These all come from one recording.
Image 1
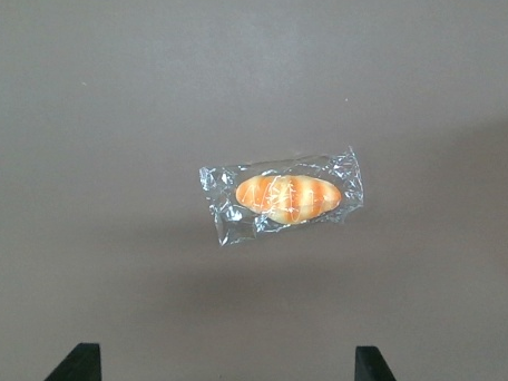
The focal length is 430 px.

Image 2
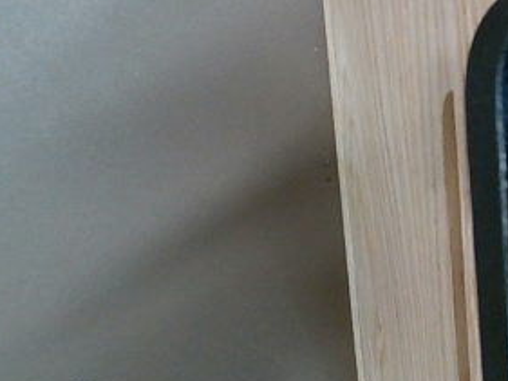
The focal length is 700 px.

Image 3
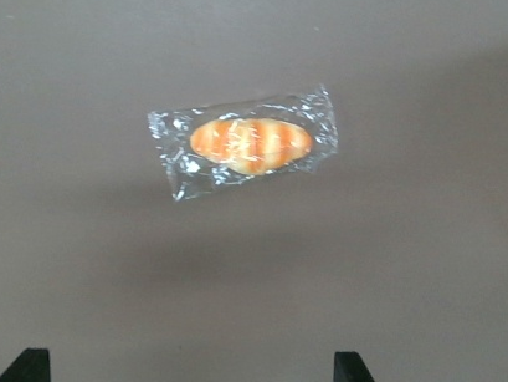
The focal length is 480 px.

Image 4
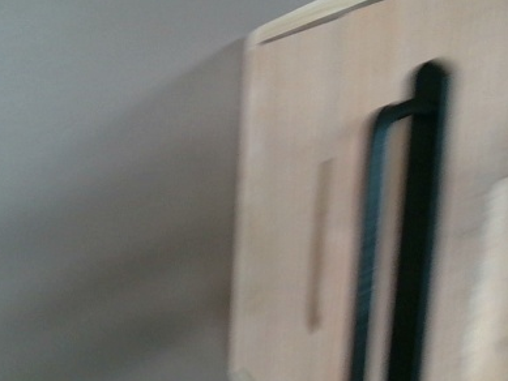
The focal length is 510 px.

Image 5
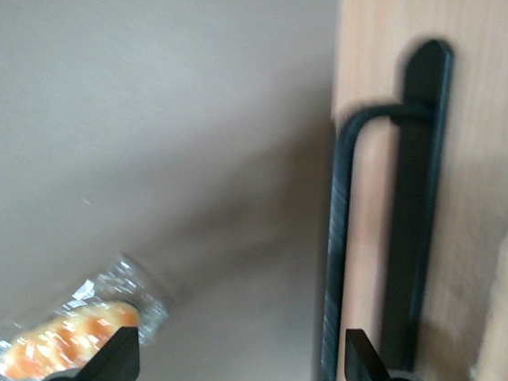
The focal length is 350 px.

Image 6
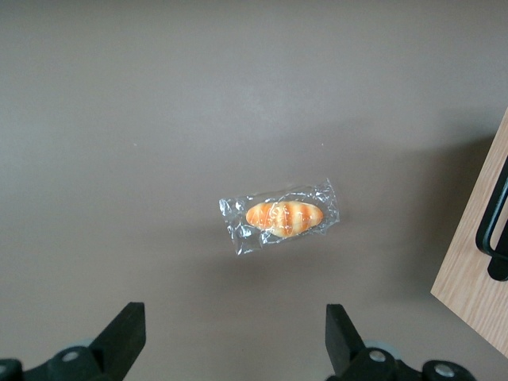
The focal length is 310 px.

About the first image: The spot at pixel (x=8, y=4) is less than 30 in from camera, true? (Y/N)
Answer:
Y
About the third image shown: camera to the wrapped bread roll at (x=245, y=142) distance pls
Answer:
I'd say 20.2 in.
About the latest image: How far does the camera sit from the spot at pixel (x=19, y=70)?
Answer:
Close to 20.5 in.
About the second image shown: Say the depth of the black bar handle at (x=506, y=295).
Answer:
Close to 4.0 in.
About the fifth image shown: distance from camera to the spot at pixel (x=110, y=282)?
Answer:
Looks like 14.0 in.
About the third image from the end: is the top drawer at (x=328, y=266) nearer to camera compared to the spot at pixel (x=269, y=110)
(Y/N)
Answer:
Y
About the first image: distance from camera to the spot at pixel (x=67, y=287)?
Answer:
Its depth is about 22.2 in.
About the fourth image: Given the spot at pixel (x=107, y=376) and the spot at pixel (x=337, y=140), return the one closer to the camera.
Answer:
The spot at pixel (x=337, y=140).
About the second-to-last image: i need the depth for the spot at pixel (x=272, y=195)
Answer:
The camera is 14.6 in from the spot at pixel (x=272, y=195).
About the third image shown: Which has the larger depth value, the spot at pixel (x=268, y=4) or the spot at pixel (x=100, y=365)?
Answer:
It's the spot at pixel (x=100, y=365).
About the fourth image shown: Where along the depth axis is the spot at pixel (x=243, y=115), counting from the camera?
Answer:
About 18.7 in.
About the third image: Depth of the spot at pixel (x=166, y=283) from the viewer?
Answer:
Close to 22.3 in.
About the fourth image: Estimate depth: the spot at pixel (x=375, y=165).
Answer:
Close to 9.5 in.
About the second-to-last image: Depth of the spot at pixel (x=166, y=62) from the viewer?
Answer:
It's about 12.8 in away.
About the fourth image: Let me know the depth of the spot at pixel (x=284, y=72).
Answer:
15.0 in, roughly.
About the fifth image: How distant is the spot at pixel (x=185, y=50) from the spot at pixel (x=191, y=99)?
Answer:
Around 1.7 in, point to point.
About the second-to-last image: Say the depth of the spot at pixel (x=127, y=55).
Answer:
Around 12.5 in.
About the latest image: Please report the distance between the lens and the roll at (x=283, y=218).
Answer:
Maybe 20.4 in.
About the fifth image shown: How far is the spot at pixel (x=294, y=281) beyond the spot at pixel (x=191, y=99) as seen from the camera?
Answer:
Roughly 2.3 in.
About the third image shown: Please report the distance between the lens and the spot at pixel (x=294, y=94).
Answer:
Maybe 20.9 in.
